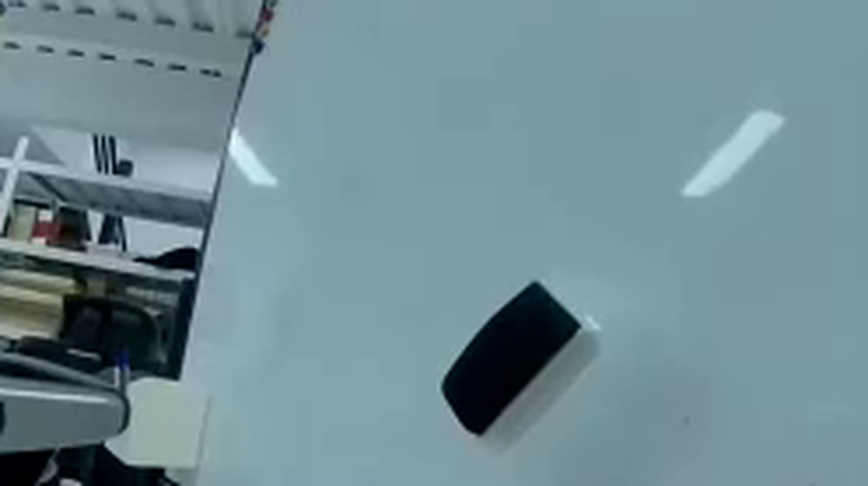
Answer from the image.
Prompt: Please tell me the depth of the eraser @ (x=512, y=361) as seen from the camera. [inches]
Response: Roughly 14.5 inches.

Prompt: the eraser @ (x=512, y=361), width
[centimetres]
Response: Roughly 7.2 centimetres.

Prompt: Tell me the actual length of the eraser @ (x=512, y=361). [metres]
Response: Roughly 0.115 metres.

